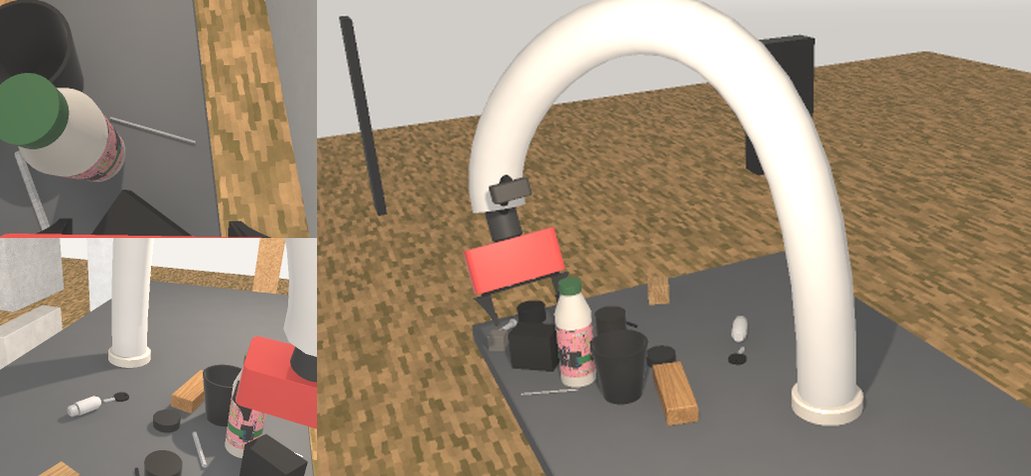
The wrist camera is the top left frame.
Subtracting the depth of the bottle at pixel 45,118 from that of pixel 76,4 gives 17.9 centimetres.
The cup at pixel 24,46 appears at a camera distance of 24.6 centimetres.
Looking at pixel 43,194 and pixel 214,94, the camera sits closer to pixel 43,194.
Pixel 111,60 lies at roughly 27.9 centimetres from the camera.
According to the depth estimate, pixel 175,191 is 25.1 centimetres from the camera.
